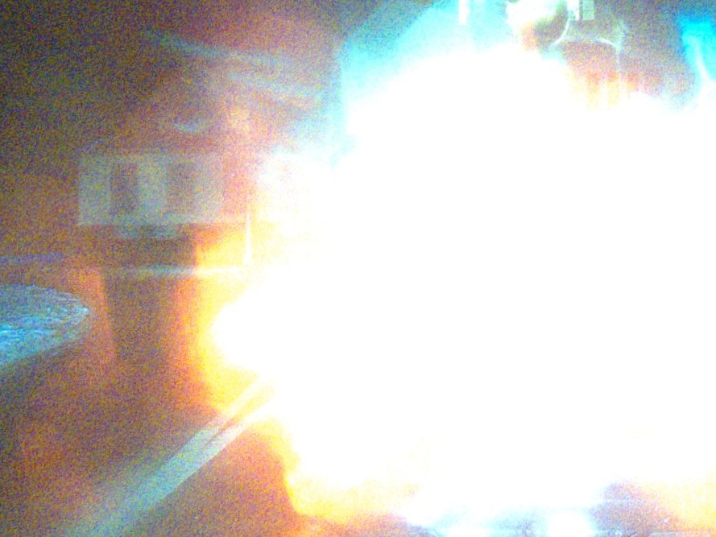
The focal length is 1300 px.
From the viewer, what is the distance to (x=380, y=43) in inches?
1983

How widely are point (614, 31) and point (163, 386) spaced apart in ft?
127

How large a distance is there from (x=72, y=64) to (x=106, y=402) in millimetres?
60003

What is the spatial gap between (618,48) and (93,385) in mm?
38313

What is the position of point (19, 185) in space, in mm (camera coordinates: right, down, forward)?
(-15912, -3784, 63593)

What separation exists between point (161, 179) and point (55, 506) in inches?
1766

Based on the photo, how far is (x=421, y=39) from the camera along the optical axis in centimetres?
4985

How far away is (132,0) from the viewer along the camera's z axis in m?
69.2

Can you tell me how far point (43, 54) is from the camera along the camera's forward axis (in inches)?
2726

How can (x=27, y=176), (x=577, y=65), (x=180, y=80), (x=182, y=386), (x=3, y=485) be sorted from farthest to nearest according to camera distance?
(x=180, y=80) → (x=27, y=176) → (x=577, y=65) → (x=182, y=386) → (x=3, y=485)

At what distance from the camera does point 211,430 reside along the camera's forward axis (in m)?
9.39

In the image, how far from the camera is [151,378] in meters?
12.7

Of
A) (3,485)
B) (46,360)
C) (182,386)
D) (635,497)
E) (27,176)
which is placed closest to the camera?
(635,497)

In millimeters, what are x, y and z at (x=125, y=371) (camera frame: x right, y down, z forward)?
(-2299, 969, 13333)

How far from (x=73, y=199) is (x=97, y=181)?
11490 mm

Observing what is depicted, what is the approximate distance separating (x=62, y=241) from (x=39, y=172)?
13.7ft

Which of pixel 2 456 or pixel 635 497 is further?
pixel 2 456

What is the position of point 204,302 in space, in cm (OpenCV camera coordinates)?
(-584, 121, 5099)

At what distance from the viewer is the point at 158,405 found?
10751mm

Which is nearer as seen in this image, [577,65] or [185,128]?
[577,65]

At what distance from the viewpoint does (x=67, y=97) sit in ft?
223

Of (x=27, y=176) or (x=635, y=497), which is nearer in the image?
(x=635, y=497)

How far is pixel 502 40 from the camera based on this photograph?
4898 cm
